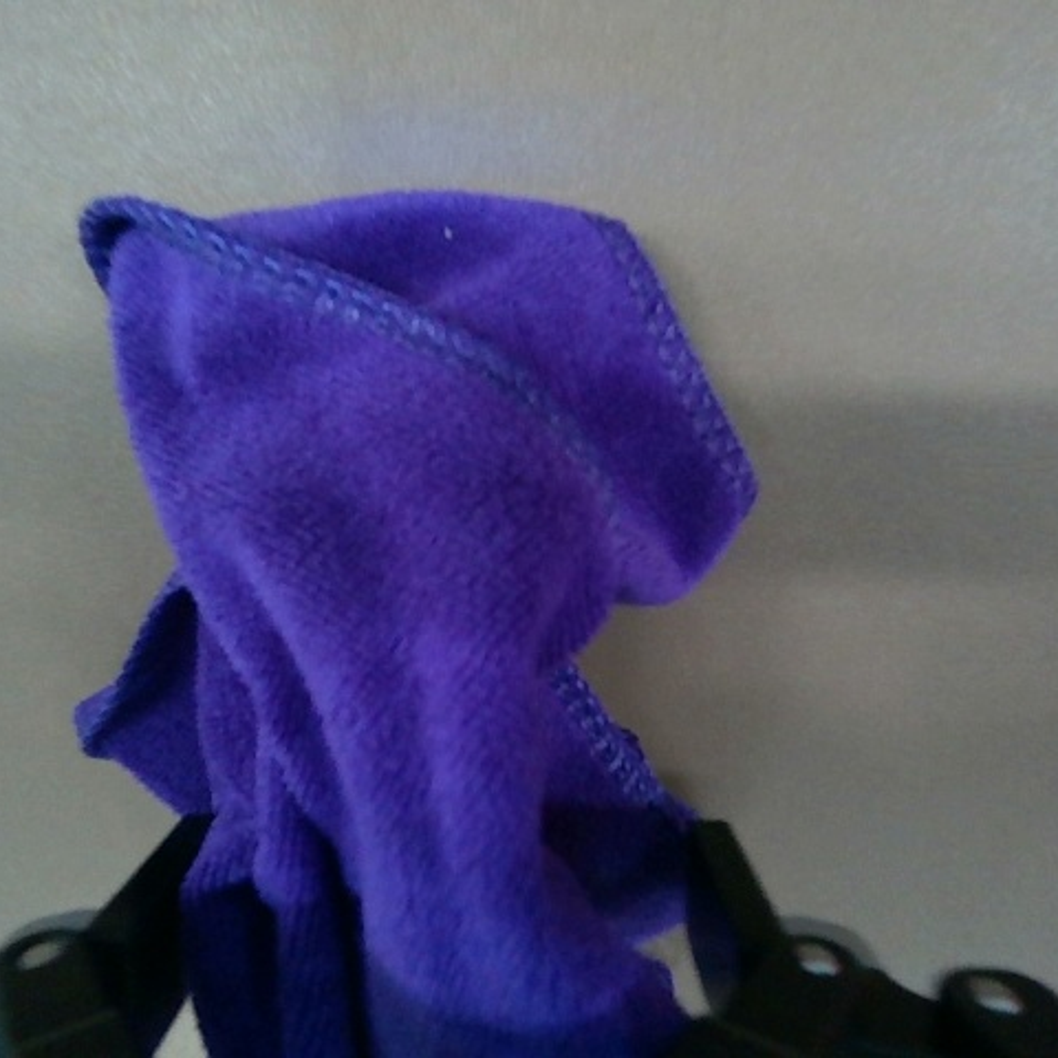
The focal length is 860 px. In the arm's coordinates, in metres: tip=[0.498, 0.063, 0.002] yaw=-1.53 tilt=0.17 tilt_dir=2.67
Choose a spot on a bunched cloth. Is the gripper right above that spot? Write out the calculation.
Bunched cloth: pixel (404, 598)
Where the gripper would land: (470, 818)
Gap right in the image ≈ 0.002 m
Gap up in the image ≈ 0.068 m
Image right, in the arm's axes = (cos(yaw), sin(yaw)) = (cos(-1.53), sin(-1.53)) = (0.041, -0.999)
Image up, in the arm's axes = (-sin(yaw), cos(yaw)) = (0.999, 0.041)
Move = gap right × image right + gap up × image up = 0.002 × (0.041, -0.999) + 0.068 × (0.999, 0.041) = (0.068, 0.001) m
New position = tip + move = (0.498, 0.063) + (0.068, 0.001) = (0.566, 0.064) m
Length of the move = √(0.068² + 0.001²) = 0.068 m
Lined up (within 0.02 m)? 0.068 ≥ 0.02, so no
